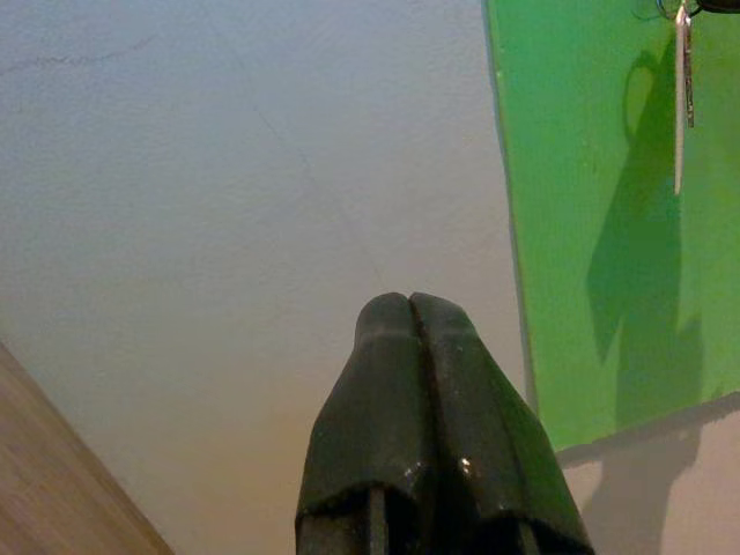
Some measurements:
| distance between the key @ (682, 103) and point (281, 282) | 9.7 inches |
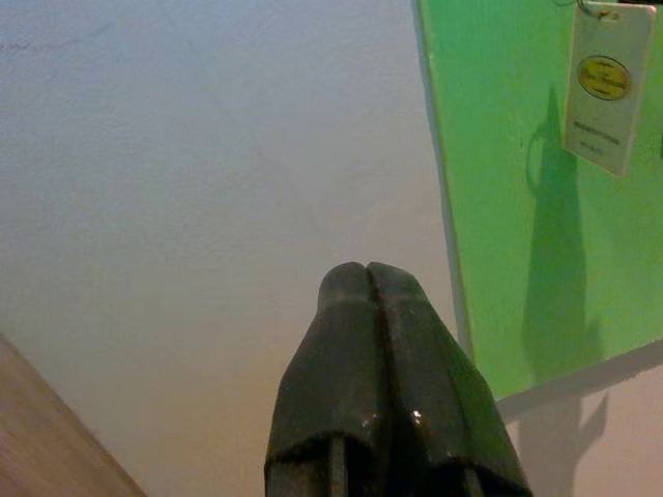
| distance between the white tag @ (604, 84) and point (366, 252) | 6.7 inches |
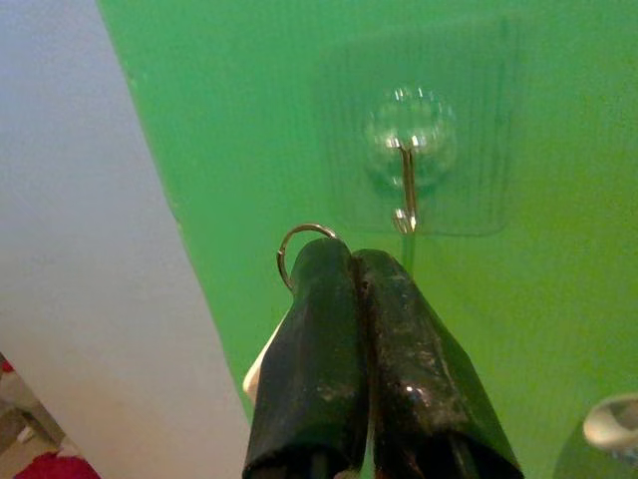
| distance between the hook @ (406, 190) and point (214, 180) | 3.1 inches |
